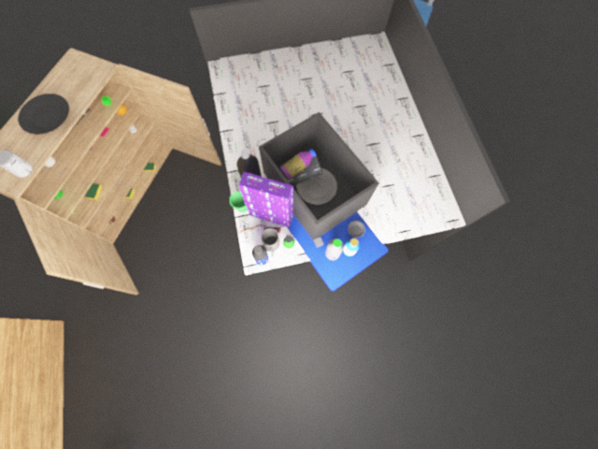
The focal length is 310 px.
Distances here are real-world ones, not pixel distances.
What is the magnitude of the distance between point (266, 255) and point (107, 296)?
1.35 m

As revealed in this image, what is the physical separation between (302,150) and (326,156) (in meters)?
0.12

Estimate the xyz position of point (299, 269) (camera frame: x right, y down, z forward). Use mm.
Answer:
(3, 296, 2051)

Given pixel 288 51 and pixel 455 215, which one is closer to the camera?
pixel 455 215

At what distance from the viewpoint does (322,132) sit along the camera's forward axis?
1.36m

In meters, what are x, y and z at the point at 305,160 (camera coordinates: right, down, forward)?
(0.026, -0.269, 1.320)

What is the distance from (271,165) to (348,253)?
19.03 inches

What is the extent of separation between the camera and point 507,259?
6.874 ft

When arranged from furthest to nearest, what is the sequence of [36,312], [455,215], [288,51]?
[36,312] > [288,51] > [455,215]

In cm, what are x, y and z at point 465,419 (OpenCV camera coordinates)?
(95.1, 111.1, 178.9)

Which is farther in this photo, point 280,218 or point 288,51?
point 288,51

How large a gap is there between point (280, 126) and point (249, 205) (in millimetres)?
507

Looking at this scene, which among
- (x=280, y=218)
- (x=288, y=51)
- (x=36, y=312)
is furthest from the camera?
(x=36, y=312)

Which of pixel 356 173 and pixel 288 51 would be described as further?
pixel 288 51

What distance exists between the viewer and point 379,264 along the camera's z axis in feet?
6.80

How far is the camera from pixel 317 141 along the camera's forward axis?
1.47 meters

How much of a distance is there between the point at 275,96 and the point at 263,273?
1.07 m

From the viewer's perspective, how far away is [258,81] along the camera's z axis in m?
1.63

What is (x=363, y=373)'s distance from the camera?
1.86 meters

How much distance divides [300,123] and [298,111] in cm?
32.4

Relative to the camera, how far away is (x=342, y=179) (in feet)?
4.77

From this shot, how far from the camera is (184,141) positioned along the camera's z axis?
2.14 metres

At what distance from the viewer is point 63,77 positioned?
157.8 cm
